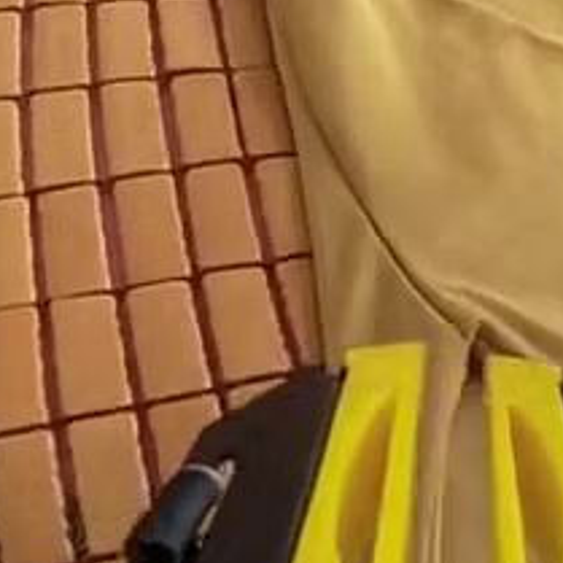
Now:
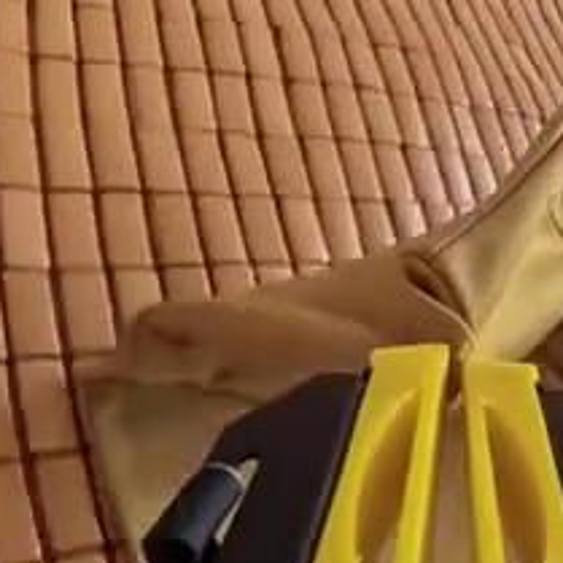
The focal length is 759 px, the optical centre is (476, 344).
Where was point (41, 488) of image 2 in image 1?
[172, 95]
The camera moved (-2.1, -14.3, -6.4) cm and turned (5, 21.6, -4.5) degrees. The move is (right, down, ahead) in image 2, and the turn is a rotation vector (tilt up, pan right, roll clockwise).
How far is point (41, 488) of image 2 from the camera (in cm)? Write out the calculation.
Same point in image 1: (172, 95)
Lens distortion: too large to triangulate
Depth ~ 27.6 cm
